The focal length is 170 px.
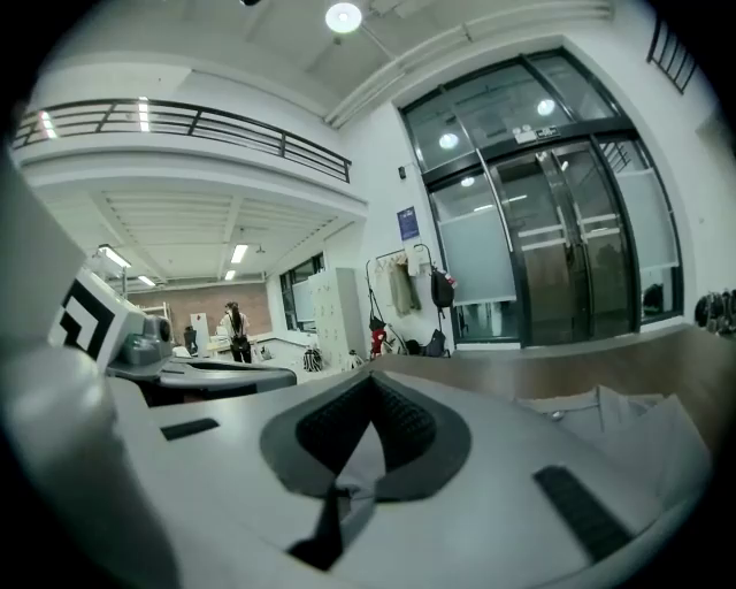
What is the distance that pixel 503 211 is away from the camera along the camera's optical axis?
1.731 meters

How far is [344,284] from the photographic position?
114.77 inches

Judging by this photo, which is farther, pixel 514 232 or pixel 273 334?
pixel 273 334

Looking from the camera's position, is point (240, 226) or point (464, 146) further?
point (240, 226)

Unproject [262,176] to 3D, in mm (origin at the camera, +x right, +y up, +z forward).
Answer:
(-1200, 1237, 1541)

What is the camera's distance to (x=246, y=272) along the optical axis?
569.1 centimetres

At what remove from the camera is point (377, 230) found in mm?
2694

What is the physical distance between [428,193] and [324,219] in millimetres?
1942

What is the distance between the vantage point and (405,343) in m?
2.285

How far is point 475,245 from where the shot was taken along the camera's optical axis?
6.807 feet

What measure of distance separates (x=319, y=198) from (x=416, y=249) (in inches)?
57.15

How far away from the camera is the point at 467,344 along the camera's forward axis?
2181mm

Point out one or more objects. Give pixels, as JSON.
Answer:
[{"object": "garment", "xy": [621, 420]}]

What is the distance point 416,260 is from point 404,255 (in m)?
0.168

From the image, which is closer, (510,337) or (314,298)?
(510,337)

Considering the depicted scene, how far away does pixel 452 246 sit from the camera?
7.491 feet

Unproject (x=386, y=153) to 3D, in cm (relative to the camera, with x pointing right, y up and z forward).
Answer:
(25.8, 219.7, 240.9)

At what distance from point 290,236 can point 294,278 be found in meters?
2.185
